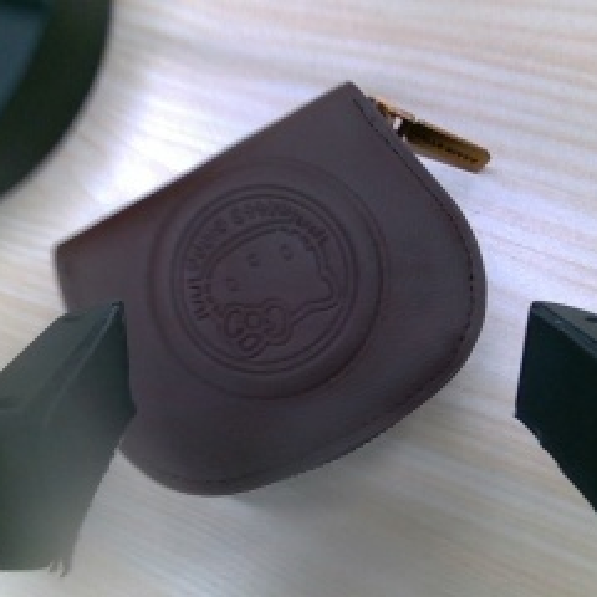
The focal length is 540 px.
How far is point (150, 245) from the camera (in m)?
0.14
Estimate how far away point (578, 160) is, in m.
0.15
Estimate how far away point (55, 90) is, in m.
0.17
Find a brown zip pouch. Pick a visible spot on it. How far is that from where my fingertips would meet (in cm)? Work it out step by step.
Where the fingertips would meet: at (318, 329), depth ≈ 11.2 cm
Brown zip pouch: at (292, 269), depth ≈ 13.7 cm
Forward = object depth − fingertip depth = 13.7 − 11.2 = 2.5 cm
Right of the fingertips ≈ -0.5 cm
Down from the fingertips ≈ -1.4 cm
Distance = √(forward² + right² + down²) = √(2.5² + (-0.5)² + (-1.4)²) = 2.9 cm
